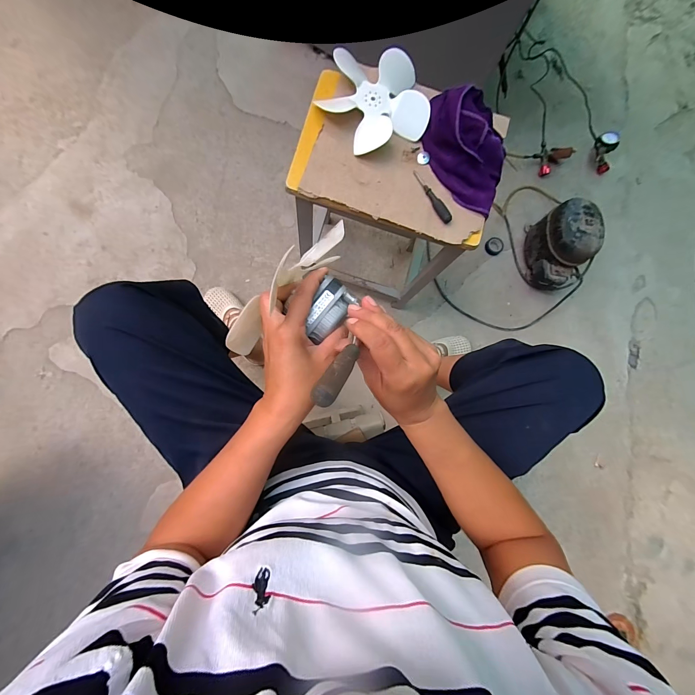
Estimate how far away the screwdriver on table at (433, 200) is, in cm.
50.6
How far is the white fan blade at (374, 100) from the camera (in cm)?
50.4
